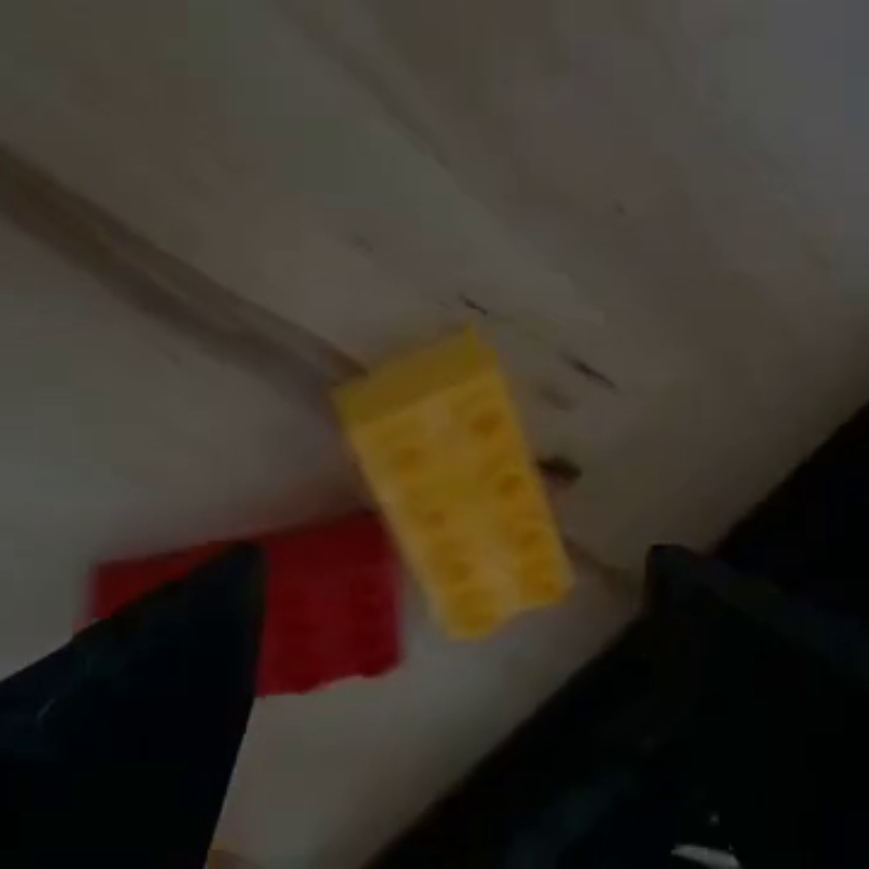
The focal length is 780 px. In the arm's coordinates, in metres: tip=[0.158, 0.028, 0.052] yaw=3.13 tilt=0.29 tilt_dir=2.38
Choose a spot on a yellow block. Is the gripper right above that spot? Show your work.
Yellow block: at (455, 483)
Going straight down, the gripper lands at: (387, 393)
Offset right in the picture ≈ 0.012 m
Offset up in the picture ≈ -0.018 m
Picture right, in the arm's axes = (cos(yaw), sin(yaw)) = (cos(3.13), sin(3.13)) = (-1.000, 0.012)
Picture up, in the arm's axes = (-sin(yaw), cos(yaw)) = (-0.012, -1.000)
Move = offset right · picture right + offset up · picture up = 0.012 · (-1.000, 0.012) + (-0.018) · (-0.012, -1.000) = (-0.012, 0.018) m
Target = tip + move = (0.158, 0.028) + (-0.012, 0.018) = (0.146, 0.046) m
Length of the move = √((-0.012)² + 0.018²) = 0.022 m
Lined up (within 0.02 m)? 0.022 ≥ 0.02, so no
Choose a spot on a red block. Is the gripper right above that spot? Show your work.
Red block: at (329, 607)
Going straight down, the gripper lands at: (387, 393)
Offset right in the picture ≈ -0.014 m
Offset up in the picture ≈ -0.047 m
Picture right, in the arm's axes = (cos(yaw), sin(yaw)) = (cos(3.13), sin(3.13)) = (-1.000, 0.012)
Picture up, in the arm's axes = (-sin(yaw), cos(yaw)) = (-0.012, -1.000)
Move = offset right · picture right + offset up · picture up = -0.014 · (-1.000, 0.012) + (-0.047) · (-0.012, -1.000) = (0.015, 0.047) m
Target = tip + move = (0.158, 0.028) + (0.015, 0.047) = (0.173, 0.075) m
Length of the move = √(0.015² + 0.047²) = 0.049 m
Lined up (within 0.02 m)? 0.049 ≥ 0.02, so no
